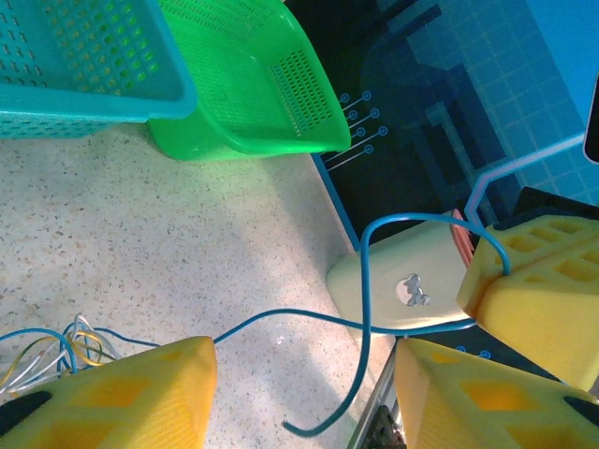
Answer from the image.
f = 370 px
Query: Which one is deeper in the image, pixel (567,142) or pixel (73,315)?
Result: Pixel (567,142).
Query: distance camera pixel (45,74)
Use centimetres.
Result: About 30.0 cm.
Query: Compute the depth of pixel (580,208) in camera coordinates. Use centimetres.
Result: About 15.1 cm.
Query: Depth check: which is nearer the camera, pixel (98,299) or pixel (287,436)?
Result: Pixel (98,299).
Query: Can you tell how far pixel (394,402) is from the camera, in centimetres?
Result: About 58.8 cm.
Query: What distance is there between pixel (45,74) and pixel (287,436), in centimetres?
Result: About 40.5 cm.
